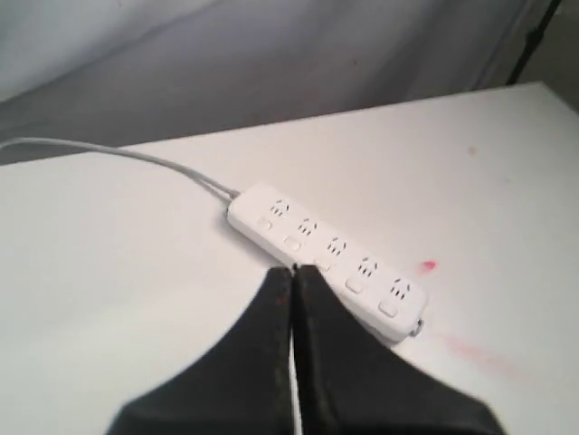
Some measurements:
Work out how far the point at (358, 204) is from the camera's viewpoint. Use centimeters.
It's roughly 59.6 centimeters from the lens.

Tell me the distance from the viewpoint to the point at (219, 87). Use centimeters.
Looks like 91.2 centimeters.

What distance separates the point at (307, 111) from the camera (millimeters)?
The point at (307, 111) sits about 1077 millimeters away.

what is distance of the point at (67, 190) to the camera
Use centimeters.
It's 53.9 centimeters away.

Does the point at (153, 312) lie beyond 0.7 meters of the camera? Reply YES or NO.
NO.

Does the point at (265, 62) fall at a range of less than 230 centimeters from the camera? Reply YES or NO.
YES.

